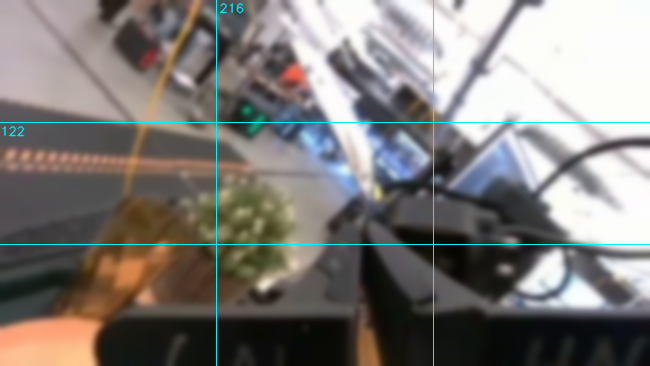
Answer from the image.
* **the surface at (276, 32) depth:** 5.02 m
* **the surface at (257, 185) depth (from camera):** 0.49 m
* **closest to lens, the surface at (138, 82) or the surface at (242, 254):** The surface at (242, 254)
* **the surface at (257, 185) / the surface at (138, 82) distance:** 3.83 m
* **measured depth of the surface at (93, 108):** 2.50 m
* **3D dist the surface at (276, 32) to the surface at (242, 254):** 5.24 m
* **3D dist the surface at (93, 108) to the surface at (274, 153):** 2.90 m
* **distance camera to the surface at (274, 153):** 5.23 m
